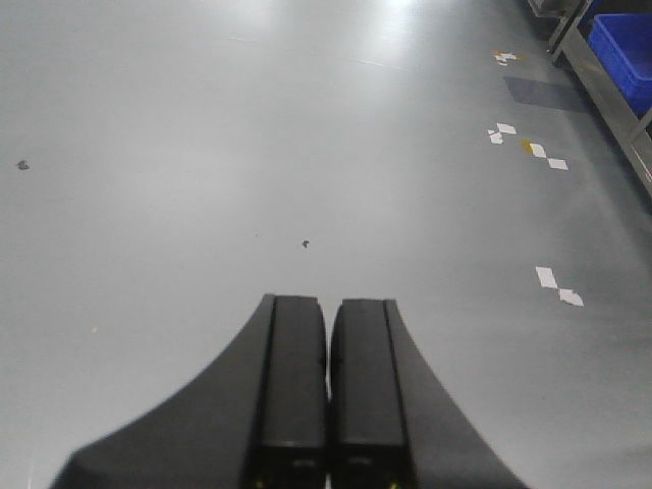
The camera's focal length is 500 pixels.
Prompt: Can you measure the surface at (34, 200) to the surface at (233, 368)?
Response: Around 1.36 metres.

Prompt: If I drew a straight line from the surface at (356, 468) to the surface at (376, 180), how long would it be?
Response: Around 1.47 metres.

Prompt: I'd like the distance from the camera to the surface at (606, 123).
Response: Around 1.97 metres.

